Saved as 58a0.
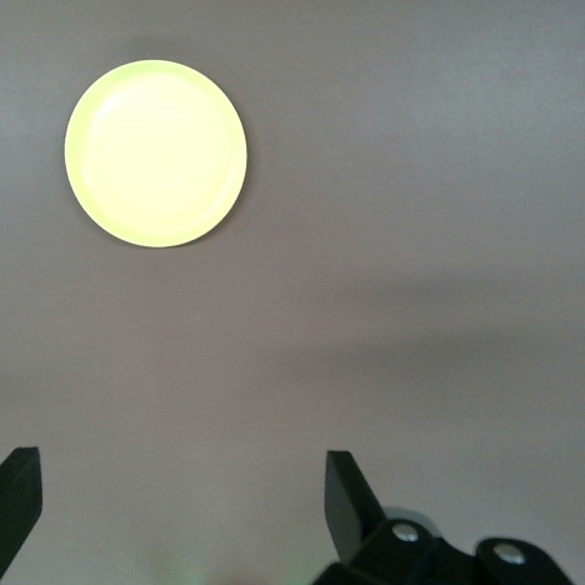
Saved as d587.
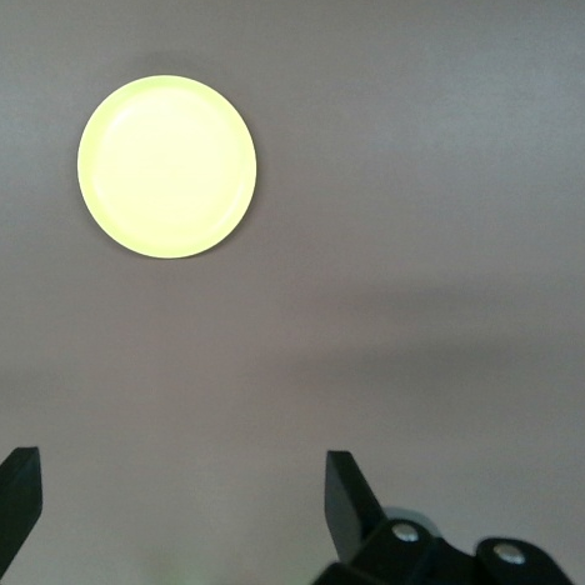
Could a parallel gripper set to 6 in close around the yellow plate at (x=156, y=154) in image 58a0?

no

